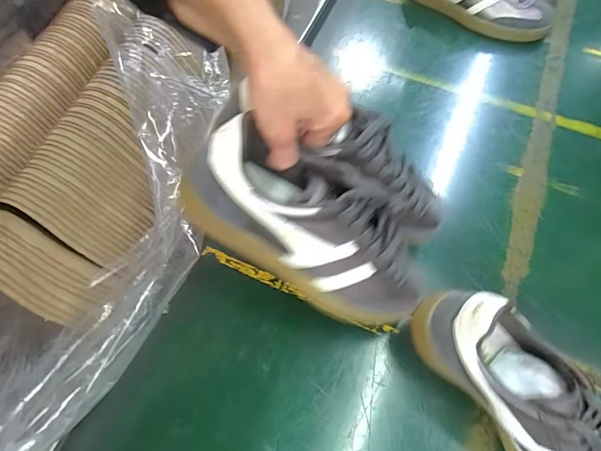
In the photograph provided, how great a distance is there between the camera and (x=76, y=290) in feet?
1.12

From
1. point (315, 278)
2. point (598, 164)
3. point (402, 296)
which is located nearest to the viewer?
point (315, 278)

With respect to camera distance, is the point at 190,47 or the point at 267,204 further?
the point at 190,47

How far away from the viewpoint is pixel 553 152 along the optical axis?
1.802ft

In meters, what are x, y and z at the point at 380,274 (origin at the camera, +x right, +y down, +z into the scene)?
(0.072, 0.044, 0.350)

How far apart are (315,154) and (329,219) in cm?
6.1

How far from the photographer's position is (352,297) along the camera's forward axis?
0.35m

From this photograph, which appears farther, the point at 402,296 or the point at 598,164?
the point at 598,164

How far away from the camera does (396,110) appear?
0.59m

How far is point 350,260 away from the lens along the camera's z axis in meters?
0.33

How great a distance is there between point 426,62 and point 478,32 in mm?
102

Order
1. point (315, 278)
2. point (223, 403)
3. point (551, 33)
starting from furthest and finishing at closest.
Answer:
point (551, 33)
point (223, 403)
point (315, 278)

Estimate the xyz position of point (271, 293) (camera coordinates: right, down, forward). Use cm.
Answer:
(-3.5, 8.2, 47.0)

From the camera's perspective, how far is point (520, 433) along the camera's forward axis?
323 mm

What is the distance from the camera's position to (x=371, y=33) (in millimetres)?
666

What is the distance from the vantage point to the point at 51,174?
36.7 centimetres

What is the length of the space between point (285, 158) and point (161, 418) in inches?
12.03

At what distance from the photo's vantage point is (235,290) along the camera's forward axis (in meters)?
0.47

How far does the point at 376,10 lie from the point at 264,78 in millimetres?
528

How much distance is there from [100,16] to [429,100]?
0.45 meters

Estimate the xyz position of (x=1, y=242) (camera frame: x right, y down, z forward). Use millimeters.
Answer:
(-232, 13, 304)

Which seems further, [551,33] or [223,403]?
[551,33]

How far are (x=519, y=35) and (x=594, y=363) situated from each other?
1.591 ft
